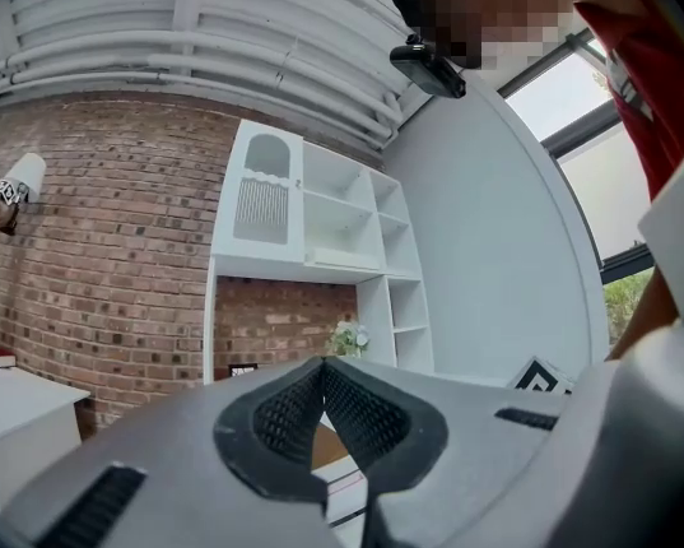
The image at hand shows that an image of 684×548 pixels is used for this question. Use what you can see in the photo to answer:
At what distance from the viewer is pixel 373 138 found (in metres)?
1.504

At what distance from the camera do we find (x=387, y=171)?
69.52 inches

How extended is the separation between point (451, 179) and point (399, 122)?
651 mm

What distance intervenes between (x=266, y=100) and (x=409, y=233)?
1378 millimetres

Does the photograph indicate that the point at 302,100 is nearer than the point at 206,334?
No

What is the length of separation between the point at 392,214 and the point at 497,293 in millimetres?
815

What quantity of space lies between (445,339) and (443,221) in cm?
83.3

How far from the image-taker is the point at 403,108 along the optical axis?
1.399 meters

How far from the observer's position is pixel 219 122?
2.973 feet

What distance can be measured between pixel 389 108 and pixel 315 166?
35.73 inches

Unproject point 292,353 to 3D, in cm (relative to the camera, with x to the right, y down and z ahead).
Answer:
(-23.2, 38.5, 86.7)

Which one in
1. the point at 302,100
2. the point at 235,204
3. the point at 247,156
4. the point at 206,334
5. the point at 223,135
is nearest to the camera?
the point at 206,334

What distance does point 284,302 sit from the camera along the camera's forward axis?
0.908 meters

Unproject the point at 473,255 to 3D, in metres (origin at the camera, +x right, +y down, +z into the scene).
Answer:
(0.850, -0.111, 1.136)

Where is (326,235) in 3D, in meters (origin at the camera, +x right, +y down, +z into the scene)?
(-0.085, -0.221, 1.070)

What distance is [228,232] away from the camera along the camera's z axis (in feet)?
1.734

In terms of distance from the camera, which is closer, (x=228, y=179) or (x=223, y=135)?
(x=228, y=179)

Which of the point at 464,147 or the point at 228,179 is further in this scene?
the point at 464,147

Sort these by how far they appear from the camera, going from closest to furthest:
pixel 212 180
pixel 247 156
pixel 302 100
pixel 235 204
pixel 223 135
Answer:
1. pixel 235 204
2. pixel 247 156
3. pixel 212 180
4. pixel 223 135
5. pixel 302 100

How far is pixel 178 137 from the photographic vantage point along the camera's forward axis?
28.98 inches

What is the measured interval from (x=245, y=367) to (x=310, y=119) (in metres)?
1.754

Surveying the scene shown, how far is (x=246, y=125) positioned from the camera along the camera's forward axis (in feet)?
2.129

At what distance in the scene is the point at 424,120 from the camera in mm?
1398
